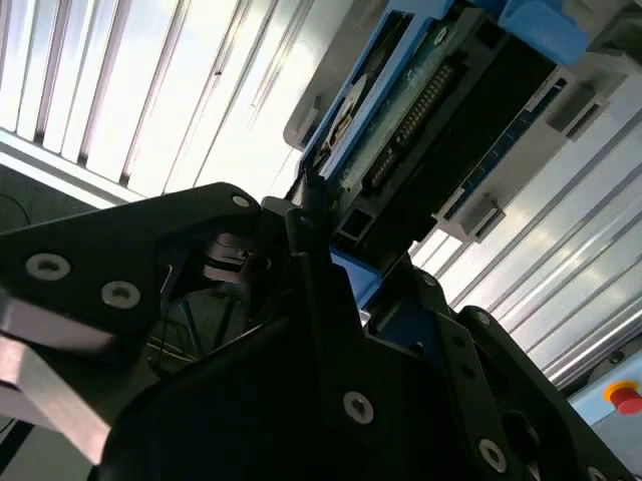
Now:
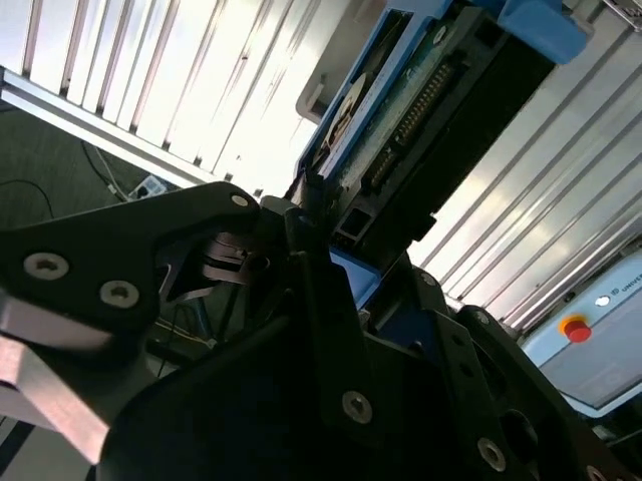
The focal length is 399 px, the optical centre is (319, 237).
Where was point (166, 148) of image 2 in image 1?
[124, 183]
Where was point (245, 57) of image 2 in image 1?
[218, 72]
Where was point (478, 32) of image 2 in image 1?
on the gripper
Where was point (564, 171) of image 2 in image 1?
[620, 211]
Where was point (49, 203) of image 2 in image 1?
[30, 216]
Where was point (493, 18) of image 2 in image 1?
on the gripper
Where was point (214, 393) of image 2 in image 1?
on the gripper
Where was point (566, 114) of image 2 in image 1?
[629, 142]
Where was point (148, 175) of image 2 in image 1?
hidden
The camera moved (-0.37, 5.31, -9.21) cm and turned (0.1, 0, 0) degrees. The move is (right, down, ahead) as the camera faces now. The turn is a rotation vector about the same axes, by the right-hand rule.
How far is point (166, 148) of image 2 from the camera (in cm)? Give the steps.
Same point in image 1: (124, 183)
Lens distortion: small
Corrected for the turn = (124, 183) rotated by (-0.1, 0, 0) degrees = (124, 184)
Disparity in x = 124 - 166 = -42 px
Pixels from centre = 124 - 319 = -195 px
Depth = (focal length * move right - pixels from centre * move ahead) / disparity = (399 * (-0.37) - (-195) * (-9.21)) / (-42) = (-147.63 - 1795.95) / (-42) = -1943.58 / (-42) = 46.3 cm
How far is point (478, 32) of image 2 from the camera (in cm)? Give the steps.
Same point in image 1: it moves with the camera, so can't triangulate
Depth ≈ 9.9 cm
